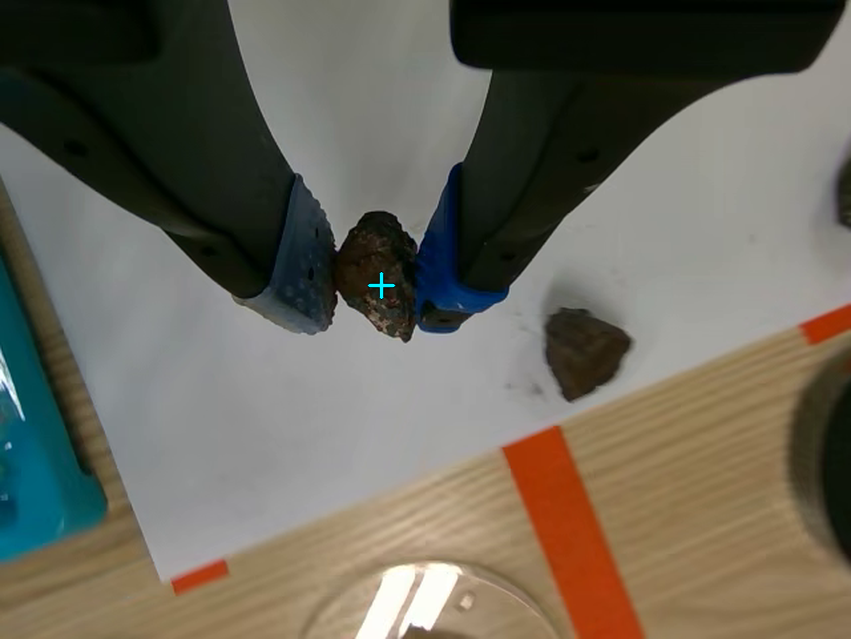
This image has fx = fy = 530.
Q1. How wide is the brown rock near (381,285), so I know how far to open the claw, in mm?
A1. 22

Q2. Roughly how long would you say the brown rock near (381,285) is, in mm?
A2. 32

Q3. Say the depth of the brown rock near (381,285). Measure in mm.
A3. 140

